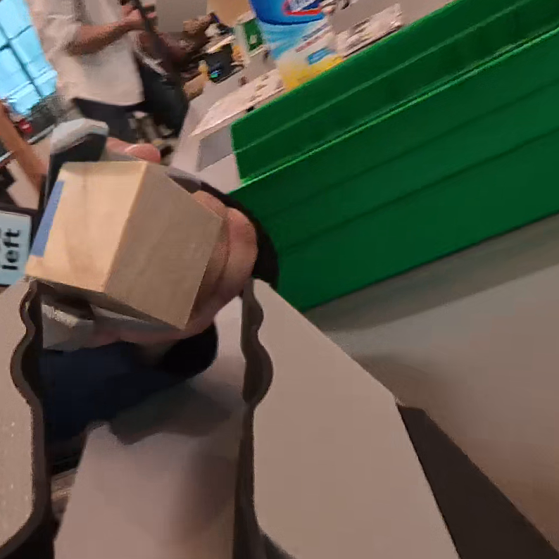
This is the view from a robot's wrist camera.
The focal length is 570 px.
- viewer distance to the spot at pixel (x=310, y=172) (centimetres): 35.2
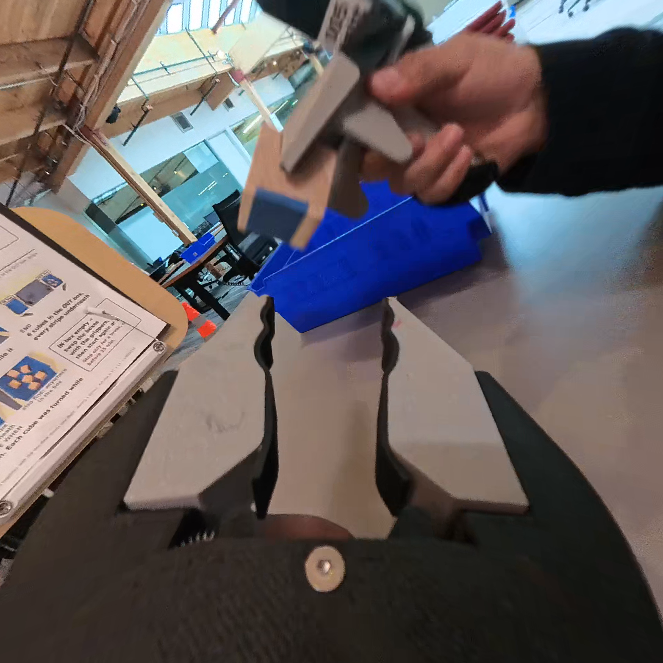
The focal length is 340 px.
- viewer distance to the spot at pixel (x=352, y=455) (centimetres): 27.4
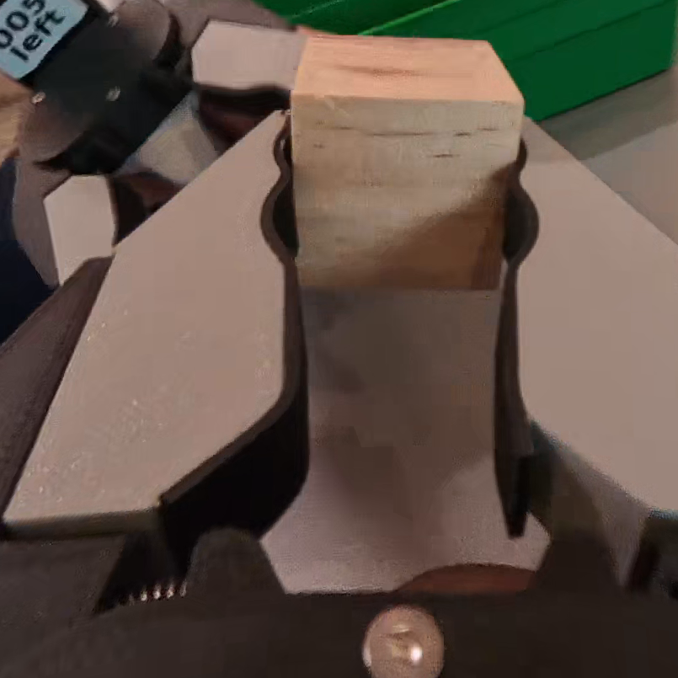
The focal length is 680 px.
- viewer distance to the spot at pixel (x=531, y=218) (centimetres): 9.9
